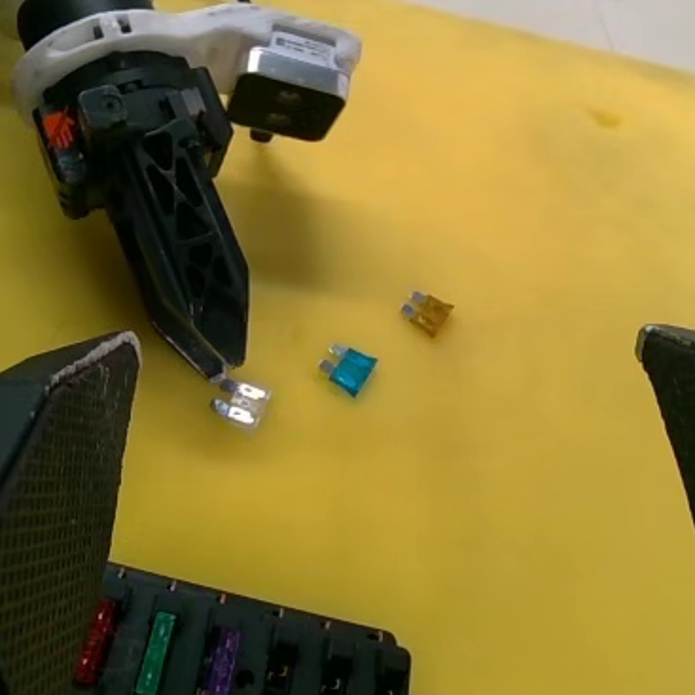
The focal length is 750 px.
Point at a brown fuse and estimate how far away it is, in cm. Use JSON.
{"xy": [428, 313], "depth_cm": 30.4}
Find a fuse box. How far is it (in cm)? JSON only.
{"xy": [260, 671], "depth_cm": 19.0}
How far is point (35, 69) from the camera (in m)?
0.234
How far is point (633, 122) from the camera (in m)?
0.446
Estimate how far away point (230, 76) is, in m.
0.258
